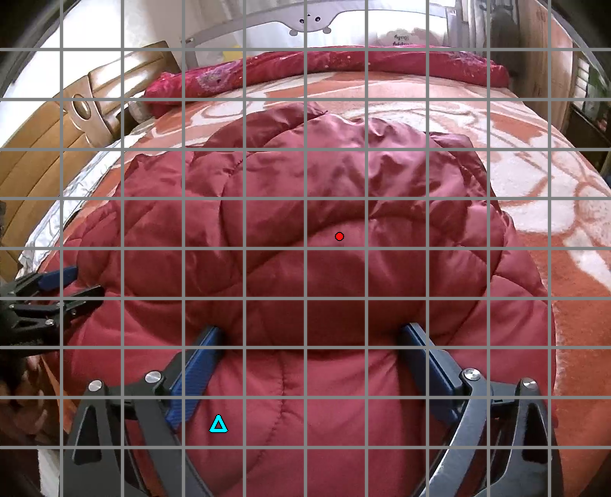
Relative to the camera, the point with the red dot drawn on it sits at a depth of 104 mm.
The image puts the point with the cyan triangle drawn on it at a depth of 80 mm.
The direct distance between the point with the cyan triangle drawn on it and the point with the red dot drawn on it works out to 101 mm.
